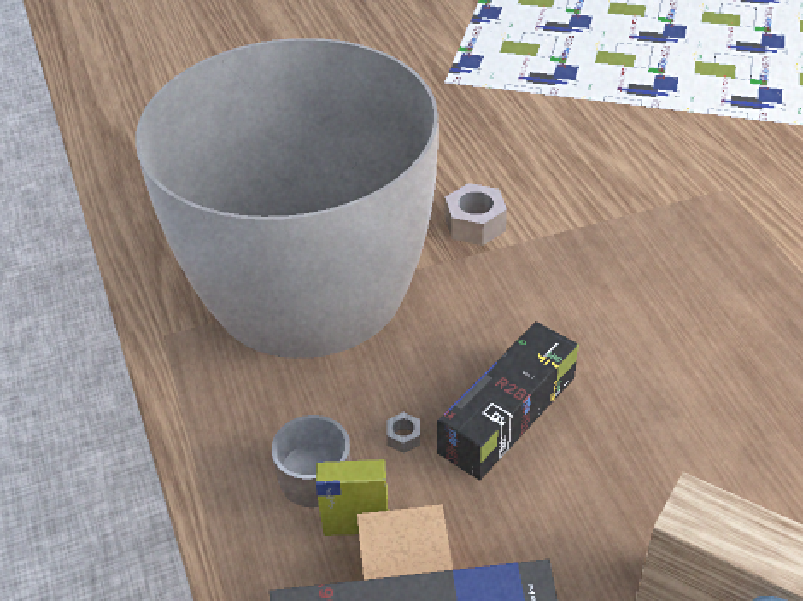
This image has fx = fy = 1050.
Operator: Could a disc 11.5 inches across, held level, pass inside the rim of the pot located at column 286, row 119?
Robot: No.
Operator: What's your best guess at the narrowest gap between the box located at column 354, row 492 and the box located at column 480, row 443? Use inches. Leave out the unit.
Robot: 1.9
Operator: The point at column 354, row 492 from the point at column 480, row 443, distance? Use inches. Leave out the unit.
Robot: 3.0
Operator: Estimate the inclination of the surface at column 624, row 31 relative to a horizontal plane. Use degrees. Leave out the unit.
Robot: 0
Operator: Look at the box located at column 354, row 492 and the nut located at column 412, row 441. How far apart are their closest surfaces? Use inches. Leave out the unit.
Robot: 1.6
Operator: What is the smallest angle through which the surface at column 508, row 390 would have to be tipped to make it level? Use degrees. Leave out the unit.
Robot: 0
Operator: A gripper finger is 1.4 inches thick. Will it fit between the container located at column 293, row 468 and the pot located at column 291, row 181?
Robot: Yes.
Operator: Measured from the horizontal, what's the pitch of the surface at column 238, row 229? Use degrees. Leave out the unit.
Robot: 89
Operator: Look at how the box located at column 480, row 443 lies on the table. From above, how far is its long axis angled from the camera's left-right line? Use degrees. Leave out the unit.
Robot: 50
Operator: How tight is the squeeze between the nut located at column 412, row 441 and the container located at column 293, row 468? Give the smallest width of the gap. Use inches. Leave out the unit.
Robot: 1.0
